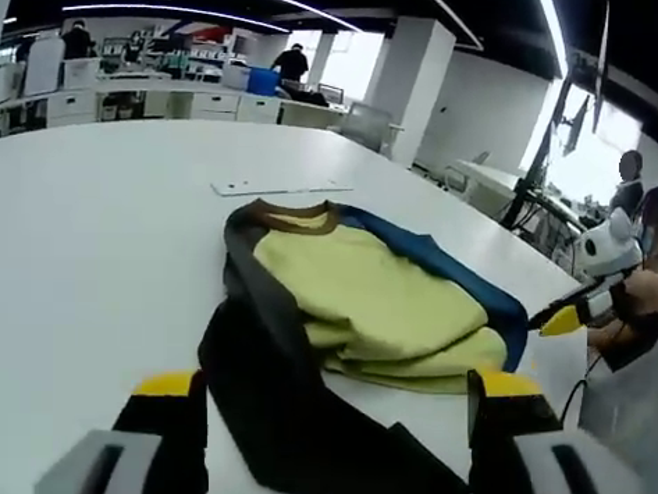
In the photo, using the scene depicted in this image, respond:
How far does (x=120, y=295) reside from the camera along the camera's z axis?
0.704 feet

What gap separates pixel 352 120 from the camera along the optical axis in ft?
9.322

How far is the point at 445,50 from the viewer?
3.683 meters

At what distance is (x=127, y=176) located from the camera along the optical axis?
40.4 cm

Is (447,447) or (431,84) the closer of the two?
(447,447)

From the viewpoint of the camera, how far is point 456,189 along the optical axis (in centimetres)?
303.5

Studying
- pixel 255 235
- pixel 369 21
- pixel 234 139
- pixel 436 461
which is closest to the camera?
pixel 436 461

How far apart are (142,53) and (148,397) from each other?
19.928ft

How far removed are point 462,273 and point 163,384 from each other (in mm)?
355

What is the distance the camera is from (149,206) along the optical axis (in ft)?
1.147

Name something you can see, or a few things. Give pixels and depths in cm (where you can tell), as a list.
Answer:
- black sleeve (292, 411): 16.5 cm
- thin pale strip (281, 185): 53.0 cm
- blue sleeve (459, 279): 34.4 cm
- white table (42, 272)

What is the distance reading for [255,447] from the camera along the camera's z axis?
5.71 inches

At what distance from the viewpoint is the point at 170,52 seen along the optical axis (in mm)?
3954

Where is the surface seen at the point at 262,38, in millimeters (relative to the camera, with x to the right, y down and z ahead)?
(-1702, -5257, 5893)

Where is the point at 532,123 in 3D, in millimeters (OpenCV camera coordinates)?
(3319, -2048, 3648)

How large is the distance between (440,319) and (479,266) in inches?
10.63

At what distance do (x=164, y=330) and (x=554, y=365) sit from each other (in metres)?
0.461

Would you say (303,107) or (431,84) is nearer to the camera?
(303,107)
